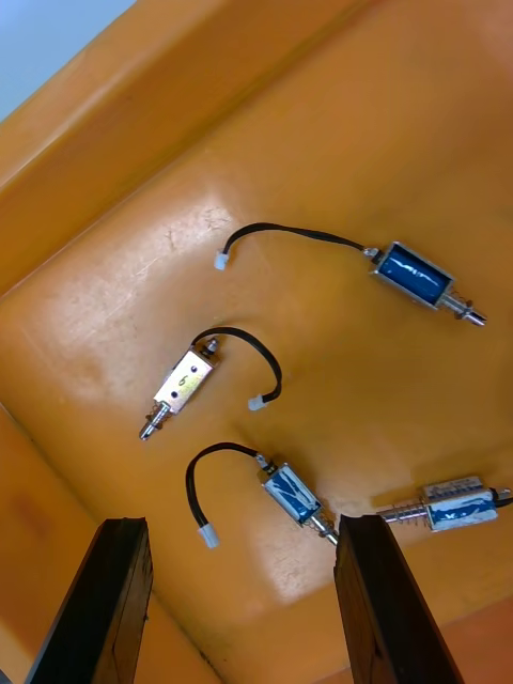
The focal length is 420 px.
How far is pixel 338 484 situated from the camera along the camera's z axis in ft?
0.68

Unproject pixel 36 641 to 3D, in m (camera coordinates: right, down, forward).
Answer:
(-0.087, 0.129, 0.173)

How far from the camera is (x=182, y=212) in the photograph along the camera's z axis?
188mm

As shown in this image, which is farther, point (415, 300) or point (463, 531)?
point (463, 531)

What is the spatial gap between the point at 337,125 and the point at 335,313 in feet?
0.26

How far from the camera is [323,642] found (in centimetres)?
22.8

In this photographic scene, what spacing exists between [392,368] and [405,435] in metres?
0.03

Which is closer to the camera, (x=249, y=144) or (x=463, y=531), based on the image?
(x=249, y=144)

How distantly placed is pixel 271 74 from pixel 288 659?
0.29 m

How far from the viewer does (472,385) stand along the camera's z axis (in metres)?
0.19

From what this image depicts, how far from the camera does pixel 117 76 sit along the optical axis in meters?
0.12

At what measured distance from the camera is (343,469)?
8.09 inches

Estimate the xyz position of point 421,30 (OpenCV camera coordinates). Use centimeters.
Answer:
(6.9, -11.9, 16.4)

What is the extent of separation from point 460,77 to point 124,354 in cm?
18.7

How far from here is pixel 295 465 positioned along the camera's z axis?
8.17 inches

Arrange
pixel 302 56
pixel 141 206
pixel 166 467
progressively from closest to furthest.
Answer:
1. pixel 302 56
2. pixel 141 206
3. pixel 166 467

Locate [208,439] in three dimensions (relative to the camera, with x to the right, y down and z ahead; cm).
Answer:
(-1.9, 5.4, 20.9)

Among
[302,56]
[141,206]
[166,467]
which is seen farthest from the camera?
[166,467]

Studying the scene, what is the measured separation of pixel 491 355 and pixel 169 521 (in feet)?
0.58

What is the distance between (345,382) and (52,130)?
0.496ft

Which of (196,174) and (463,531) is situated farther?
(463,531)

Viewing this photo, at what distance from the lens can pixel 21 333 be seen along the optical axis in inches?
8.15

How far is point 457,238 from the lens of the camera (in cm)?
17.8
